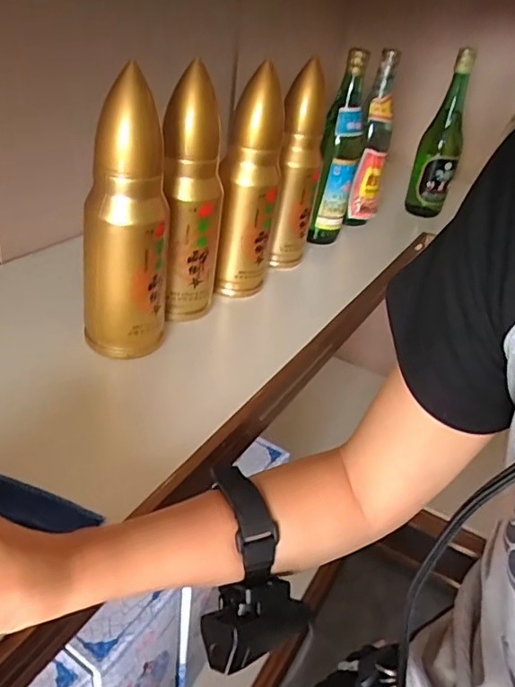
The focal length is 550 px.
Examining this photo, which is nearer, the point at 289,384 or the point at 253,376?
the point at 289,384

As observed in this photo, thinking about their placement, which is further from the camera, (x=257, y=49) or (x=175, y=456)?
(x=257, y=49)

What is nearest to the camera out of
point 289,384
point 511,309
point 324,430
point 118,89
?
point 511,309

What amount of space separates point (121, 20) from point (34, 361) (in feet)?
1.44

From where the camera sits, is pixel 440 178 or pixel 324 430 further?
pixel 324 430

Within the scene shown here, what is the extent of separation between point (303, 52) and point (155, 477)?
34.92 inches

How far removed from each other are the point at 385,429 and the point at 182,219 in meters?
0.29

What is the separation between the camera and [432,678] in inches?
14.33

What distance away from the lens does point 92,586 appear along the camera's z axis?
299 mm

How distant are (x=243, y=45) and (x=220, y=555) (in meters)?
0.91

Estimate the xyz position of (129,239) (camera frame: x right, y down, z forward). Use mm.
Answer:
(-105, -85, 455)

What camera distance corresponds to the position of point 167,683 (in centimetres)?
68.5

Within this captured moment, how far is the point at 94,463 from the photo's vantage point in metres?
0.80

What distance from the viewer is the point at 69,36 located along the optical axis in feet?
2.09

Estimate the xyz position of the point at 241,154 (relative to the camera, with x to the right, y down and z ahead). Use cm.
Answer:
(-1.6, -19.6, 57.3)

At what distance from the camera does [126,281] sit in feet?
1.55

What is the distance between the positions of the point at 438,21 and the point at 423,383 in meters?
1.27

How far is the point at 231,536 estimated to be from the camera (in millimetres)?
338

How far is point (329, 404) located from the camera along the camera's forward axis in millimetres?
1324

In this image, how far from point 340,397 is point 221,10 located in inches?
33.05

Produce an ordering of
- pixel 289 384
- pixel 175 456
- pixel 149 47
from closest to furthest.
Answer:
1. pixel 289 384
2. pixel 149 47
3. pixel 175 456

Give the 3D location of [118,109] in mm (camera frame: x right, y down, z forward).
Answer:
(-105, -177, 419)

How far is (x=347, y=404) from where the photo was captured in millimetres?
1329
